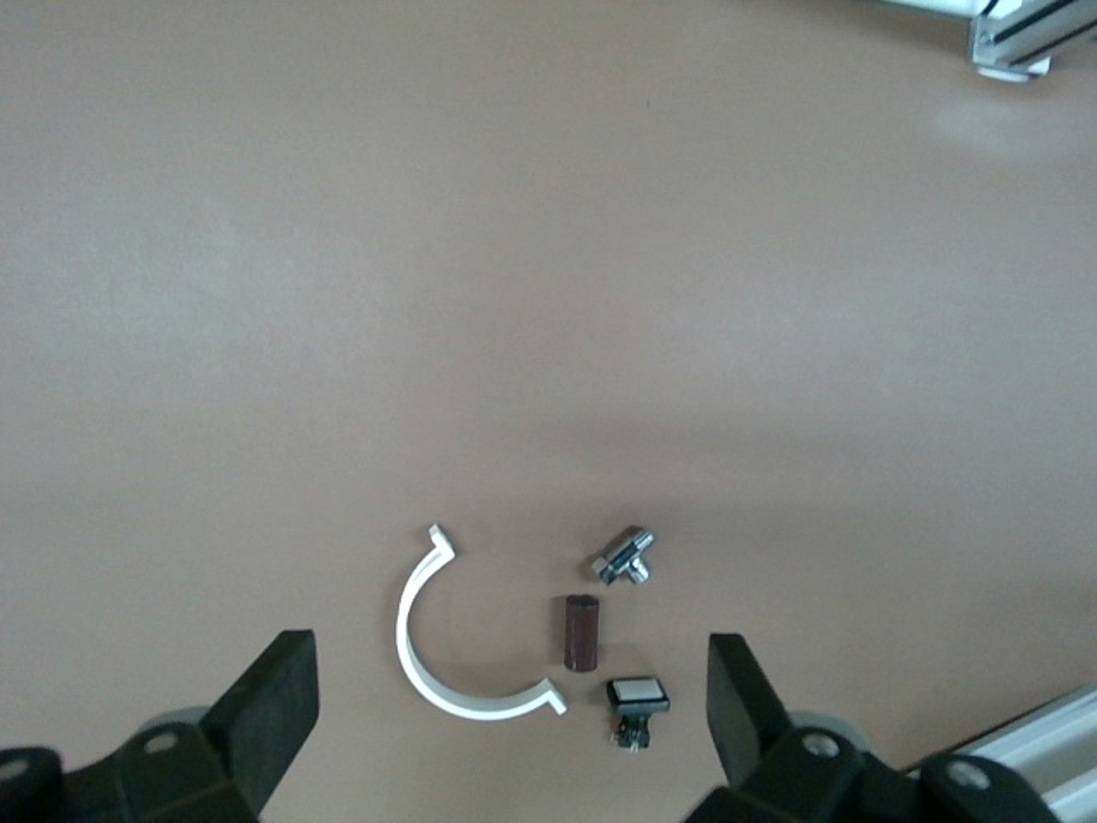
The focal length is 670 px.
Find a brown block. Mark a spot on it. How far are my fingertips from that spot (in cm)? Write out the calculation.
Where the fingertips would meet: pixel (512, 670), depth ~ 16.4 cm
Brown block: pixel (581, 631), depth ~ 57.2 cm
Forward = object depth - fingertip depth = 57.2 - 16.4 = 40.8 cm
Right of the fingertips ~ 3.4 cm
Down from the fingertips ~ 12.1 cm
Distance = sqrt(forward**2 + right**2 + down**2) = sqrt(40.8**2 + 3.4**2 + 12.1**2) = 42.7 cm
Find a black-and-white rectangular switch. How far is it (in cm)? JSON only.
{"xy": [636, 700], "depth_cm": 58.6}
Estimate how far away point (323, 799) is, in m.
0.57
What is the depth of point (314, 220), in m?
0.53
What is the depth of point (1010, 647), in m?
0.69
